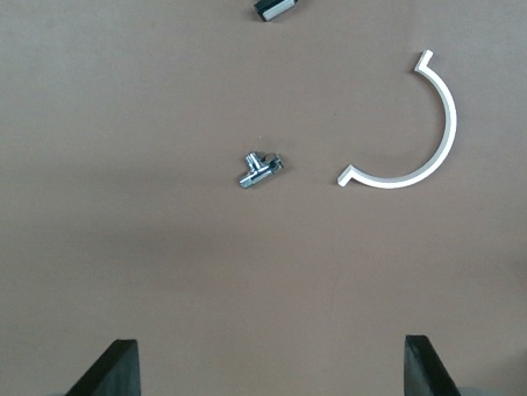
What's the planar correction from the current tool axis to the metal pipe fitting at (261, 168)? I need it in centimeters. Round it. left: 4 centimeters; up: 4 centimeters
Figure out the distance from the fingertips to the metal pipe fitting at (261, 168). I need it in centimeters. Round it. 41 centimeters
